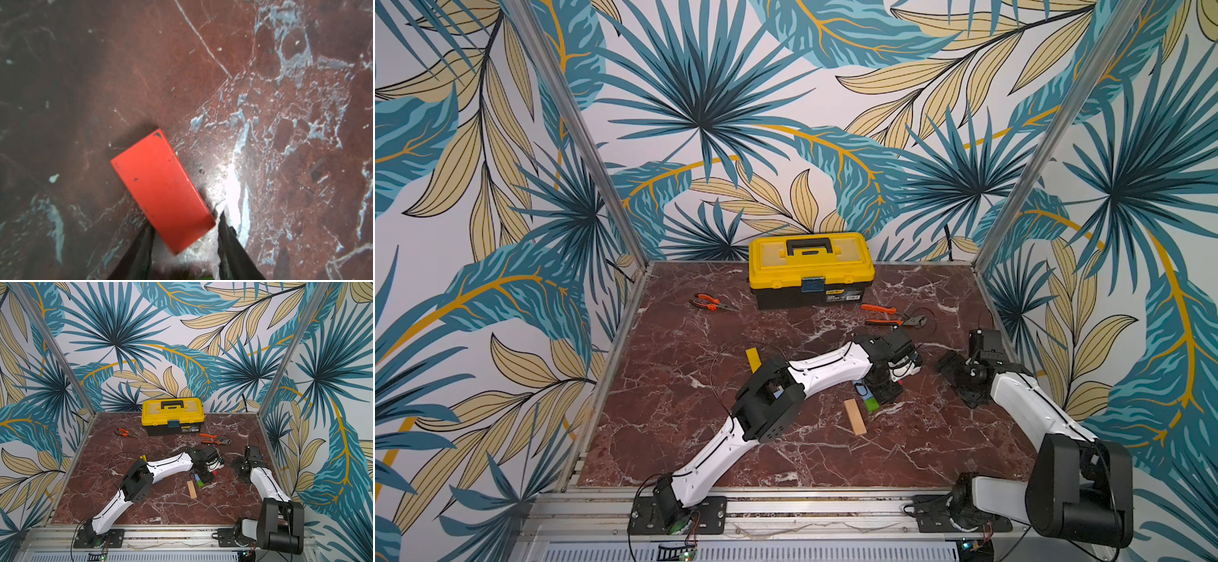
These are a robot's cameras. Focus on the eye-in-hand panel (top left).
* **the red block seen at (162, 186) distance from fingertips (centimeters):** 3
